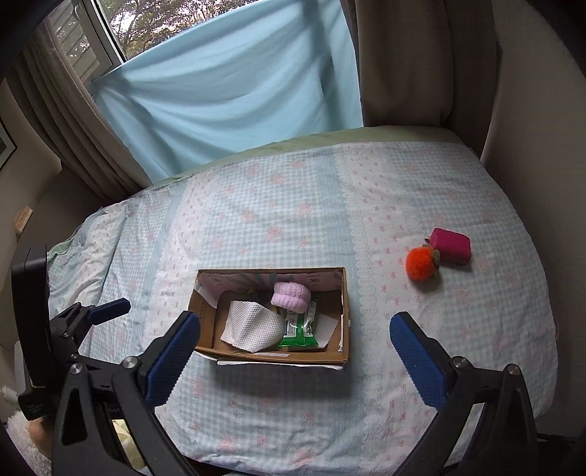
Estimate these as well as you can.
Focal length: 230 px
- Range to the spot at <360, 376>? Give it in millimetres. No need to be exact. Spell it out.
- Three hundred seventy millimetres.
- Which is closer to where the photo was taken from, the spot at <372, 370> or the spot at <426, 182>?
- The spot at <372, 370>.
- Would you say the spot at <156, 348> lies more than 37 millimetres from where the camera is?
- Yes.
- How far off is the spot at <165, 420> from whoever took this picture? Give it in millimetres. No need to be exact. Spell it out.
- Three hundred eighty millimetres.
